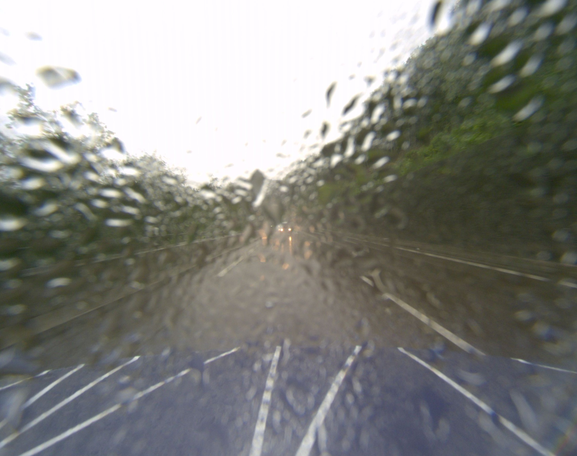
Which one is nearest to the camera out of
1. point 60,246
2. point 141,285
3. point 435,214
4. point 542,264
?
point 141,285

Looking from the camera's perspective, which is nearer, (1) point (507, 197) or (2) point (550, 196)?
(2) point (550, 196)

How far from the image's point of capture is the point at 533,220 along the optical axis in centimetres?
780

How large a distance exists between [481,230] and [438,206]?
11.0 feet

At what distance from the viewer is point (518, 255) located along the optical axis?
7916mm

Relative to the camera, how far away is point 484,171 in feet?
34.0

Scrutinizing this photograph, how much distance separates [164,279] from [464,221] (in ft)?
39.9

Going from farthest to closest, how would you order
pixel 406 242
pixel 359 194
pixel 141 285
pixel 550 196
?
pixel 359 194 > pixel 406 242 > pixel 550 196 > pixel 141 285

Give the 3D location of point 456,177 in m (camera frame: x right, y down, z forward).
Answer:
(8.19, -2.47, 11.95)

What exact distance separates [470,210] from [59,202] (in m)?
16.6

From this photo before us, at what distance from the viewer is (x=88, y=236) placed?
368 inches

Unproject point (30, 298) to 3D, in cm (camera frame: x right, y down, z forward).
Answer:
(-411, 112, 359)

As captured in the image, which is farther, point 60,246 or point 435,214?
point 435,214

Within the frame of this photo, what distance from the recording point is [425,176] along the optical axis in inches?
587

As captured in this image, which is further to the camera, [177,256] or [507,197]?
[507,197]

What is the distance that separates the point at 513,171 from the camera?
897cm

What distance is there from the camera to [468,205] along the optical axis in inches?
423

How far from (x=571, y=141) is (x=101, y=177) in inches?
704

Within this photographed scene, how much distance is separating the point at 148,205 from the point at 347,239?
14.3 metres

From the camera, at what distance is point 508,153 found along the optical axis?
30.8 feet

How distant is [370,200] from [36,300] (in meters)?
23.8

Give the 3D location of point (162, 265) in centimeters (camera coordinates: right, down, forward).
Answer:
(-403, 121, 738)

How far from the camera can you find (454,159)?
1259 cm
